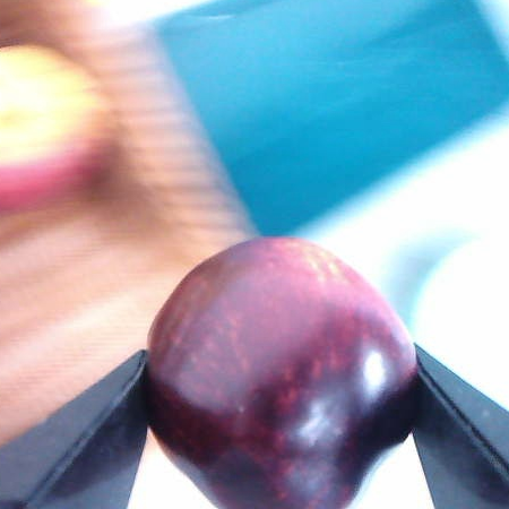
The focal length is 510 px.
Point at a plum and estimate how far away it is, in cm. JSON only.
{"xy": [284, 374], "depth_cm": 10.1}
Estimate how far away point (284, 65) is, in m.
0.329
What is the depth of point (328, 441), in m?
0.100
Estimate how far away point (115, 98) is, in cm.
24.4
